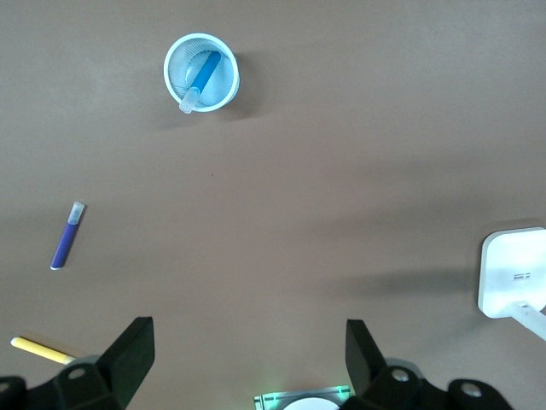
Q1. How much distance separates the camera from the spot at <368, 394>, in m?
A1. 0.095m.

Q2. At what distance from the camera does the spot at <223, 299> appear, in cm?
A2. 60.2cm.

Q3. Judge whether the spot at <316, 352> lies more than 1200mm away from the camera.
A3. Nope.

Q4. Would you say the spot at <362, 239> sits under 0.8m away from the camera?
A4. Yep.

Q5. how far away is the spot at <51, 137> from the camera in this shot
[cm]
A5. 51.4cm.

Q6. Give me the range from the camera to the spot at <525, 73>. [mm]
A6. 499mm.

